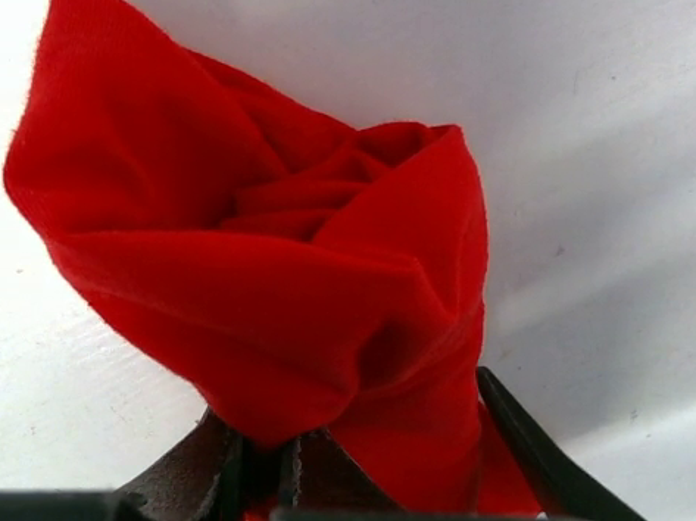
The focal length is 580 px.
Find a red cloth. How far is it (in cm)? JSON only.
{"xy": [290, 256], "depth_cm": 9.7}
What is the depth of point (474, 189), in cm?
12.2
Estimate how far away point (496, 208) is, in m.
0.153
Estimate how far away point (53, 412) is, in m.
0.180
